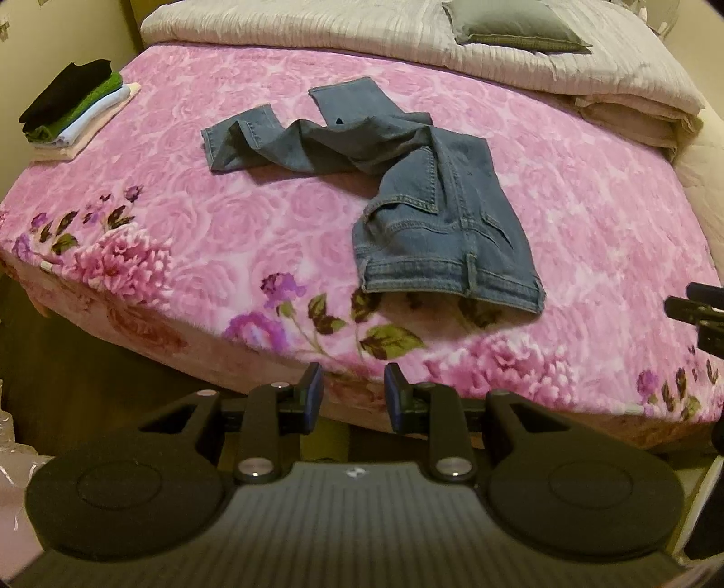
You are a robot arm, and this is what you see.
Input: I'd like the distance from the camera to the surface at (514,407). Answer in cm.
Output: From the lens, the surface at (514,407) is about 8.6 cm away.
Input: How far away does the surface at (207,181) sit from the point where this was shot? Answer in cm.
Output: The surface at (207,181) lies at roughly 50.8 cm from the camera.
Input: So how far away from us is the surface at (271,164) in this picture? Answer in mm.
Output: The surface at (271,164) appears at a camera distance of 528 mm.
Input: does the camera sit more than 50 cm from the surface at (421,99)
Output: yes
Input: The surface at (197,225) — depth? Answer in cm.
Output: The estimated depth of the surface at (197,225) from the camera is 46.4 cm.
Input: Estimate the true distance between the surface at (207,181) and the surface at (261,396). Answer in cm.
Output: distance from the surface at (207,181) to the surface at (261,396) is roughly 51.9 cm
